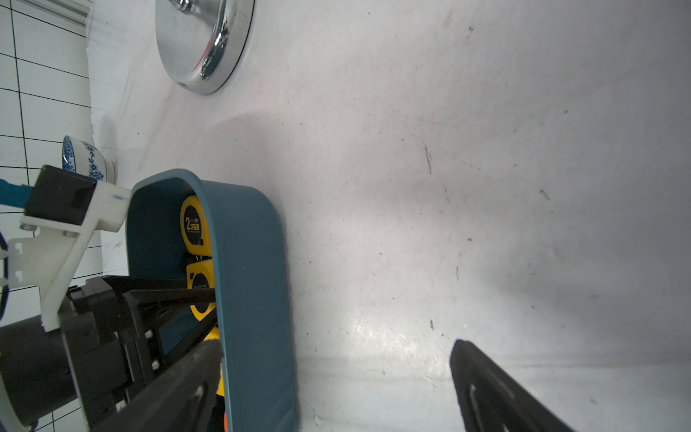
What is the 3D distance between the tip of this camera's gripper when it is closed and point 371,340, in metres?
0.07

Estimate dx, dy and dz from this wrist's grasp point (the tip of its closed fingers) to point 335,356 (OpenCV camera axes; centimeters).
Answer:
(-0.1, 4.5, 8.2)

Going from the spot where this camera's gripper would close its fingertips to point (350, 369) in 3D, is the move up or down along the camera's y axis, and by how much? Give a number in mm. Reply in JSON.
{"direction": "down", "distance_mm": 50}

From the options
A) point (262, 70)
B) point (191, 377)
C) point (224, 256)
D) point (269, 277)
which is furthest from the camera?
point (262, 70)

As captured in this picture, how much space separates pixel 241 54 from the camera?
0.22 meters

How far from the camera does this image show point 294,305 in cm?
19.8

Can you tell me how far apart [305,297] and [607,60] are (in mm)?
200

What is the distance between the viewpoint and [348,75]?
0.521ft

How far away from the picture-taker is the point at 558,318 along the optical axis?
4.15 inches

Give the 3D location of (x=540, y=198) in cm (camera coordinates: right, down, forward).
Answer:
(9.0, -0.7, 10.7)

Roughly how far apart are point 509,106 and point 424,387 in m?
0.15

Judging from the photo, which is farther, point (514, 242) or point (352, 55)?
point (352, 55)

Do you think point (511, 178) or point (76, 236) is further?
point (76, 236)

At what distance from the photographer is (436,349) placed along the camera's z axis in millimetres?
136

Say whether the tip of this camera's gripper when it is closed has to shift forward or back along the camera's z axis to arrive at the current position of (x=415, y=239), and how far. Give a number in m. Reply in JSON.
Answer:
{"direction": "forward", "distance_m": 0.044}

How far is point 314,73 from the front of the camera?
6.89 inches

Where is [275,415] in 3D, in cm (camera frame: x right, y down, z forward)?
(-4.4, 13.5, 17.6)

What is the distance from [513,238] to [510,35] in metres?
0.09

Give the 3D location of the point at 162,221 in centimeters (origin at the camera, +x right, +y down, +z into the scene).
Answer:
(-17.6, 0.5, 24.4)

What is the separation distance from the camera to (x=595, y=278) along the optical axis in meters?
0.10

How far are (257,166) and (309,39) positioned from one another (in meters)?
0.10

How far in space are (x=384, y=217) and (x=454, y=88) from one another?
0.07m

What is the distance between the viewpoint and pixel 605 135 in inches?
3.72

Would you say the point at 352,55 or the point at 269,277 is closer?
the point at 352,55

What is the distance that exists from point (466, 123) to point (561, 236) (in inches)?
2.47

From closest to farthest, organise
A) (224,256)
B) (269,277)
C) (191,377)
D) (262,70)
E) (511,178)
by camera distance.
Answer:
(191,377) → (511,178) → (224,256) → (269,277) → (262,70)

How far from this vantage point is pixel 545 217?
0.11 metres
